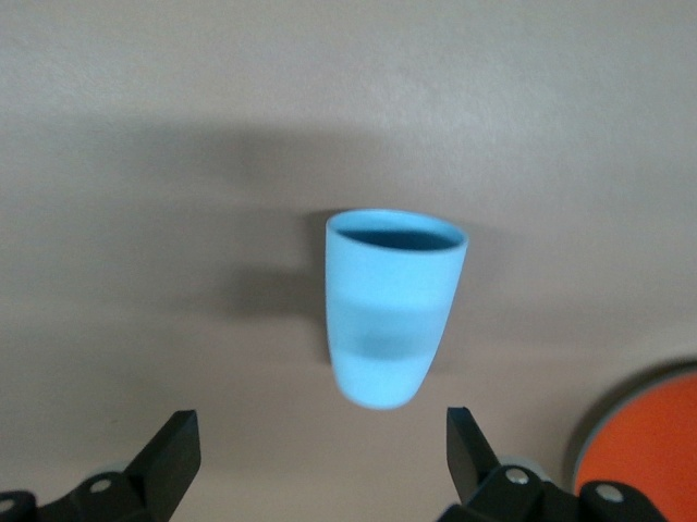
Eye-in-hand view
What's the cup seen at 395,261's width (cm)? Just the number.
6.7
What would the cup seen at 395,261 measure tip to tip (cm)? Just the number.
12.0
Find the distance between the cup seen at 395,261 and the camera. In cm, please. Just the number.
20.4
